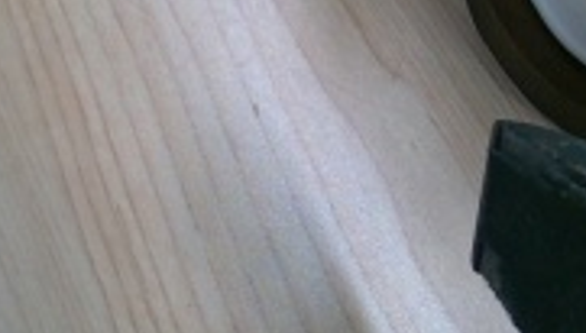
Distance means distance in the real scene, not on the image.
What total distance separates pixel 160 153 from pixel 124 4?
0.136 ft

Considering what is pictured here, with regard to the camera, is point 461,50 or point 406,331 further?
point 461,50

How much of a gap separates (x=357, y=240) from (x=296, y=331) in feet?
0.078

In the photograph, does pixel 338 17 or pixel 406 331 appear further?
pixel 338 17

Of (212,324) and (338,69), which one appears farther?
(338,69)

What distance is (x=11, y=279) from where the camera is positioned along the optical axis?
0.150 m

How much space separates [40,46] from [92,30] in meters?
0.014

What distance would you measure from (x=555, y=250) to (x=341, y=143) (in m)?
0.082

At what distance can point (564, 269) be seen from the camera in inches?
3.39

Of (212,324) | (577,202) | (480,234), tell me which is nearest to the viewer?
(577,202)

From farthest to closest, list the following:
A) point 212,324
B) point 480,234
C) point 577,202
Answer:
1. point 212,324
2. point 480,234
3. point 577,202

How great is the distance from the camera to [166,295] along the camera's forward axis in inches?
5.98

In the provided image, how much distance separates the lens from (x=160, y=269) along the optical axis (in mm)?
153

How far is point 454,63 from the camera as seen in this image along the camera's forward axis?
17.5 cm

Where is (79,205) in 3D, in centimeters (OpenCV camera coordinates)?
(-4.9, 0.9, 15.6)

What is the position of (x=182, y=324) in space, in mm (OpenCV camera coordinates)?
(-24, 34, 150)

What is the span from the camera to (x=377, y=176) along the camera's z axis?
6.48 inches

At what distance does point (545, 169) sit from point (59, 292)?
10.4 centimetres

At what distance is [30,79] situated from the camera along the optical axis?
165 mm

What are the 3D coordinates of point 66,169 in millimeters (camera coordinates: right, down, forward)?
(-53, 1, 158)

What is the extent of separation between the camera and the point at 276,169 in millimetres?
163

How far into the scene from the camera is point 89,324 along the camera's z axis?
5.84 inches

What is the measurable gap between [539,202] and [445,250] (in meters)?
0.072
